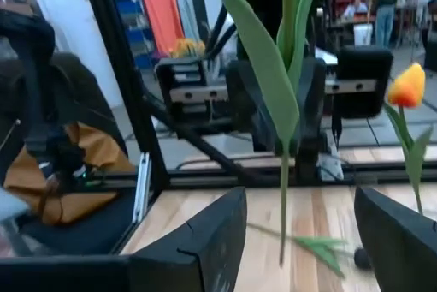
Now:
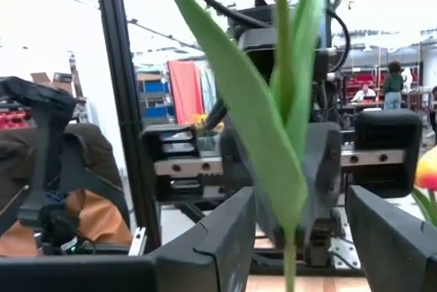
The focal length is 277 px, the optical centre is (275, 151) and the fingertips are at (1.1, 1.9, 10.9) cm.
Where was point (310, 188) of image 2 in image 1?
[301, 113]
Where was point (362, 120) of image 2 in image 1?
[343, 55]
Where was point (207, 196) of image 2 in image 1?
[213, 119]
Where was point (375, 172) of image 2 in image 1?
[353, 98]
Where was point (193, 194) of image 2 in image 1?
[201, 118]
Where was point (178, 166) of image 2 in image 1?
[189, 94]
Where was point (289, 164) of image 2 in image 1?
[287, 97]
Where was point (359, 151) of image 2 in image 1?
[340, 81]
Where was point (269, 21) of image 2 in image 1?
out of view
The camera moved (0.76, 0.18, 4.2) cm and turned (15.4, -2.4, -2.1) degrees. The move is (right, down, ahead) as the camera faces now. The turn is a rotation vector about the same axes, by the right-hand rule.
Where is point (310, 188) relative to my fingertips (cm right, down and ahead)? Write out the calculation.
Match in image 1: (301, 113)
Lens distortion: small
Without the rotation = (301, 113) rotated by (-15.4, 2.4, 2.1) degrees = (313, 189)
Shift in x = 313 - 310 = 3 px, too small to triangulate
Depth: about 14.5 cm
Right of the camera = (x - centre x) * depth / focal length = (310 - 275) * 14.5 / 277 = 1.8 cm
Down from the camera = (y - centre y) * depth / focal length = (188 - 151) * 14.5 / 277 = 1.9 cm
Offset = (right, down, depth) - fingertips = (1.8, 1.9, 14.5) - (1.1, 1.9, 10.9) = (0.7, 0.0, 3.6) cm
If I closed now, would that point be between the fingertips? no
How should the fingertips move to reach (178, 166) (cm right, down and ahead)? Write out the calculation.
Match in image 1: (189, 94)
Lens distortion: small
Without the rotation = (189, 94) rotated by (-15.4, 2.4, 2.1) degrees = (204, 167)
Shift in x = 204 - 178 = 26 px
Pixels from centre = 204 - 275 = -71 px
Depth = (focal length * move right - pixels from centre * move ahead) / shift = (277 * 0.76 - (-71) * 4.2) / 26 = (210.52 - (-298.2)) / 26 = 508.72 / 26 = 19.6 cm
Right of the camera = (x - centre x) * depth / focal length = (178 - 275) * 19.6 / 277 = -6.9 cm
Down from the camera = (y - centre y) * depth / focal length = (166 - 151) * 19.6 / 277 = 1.1 cm
Offset = (right, down, depth) - fingertips = (-6.9, 1.1, 19.6) - (1.1, 1.9, 10.9) = (-8.0, -0.8, 8.7) cm
If I closed now, would that point be between the fingertips? no
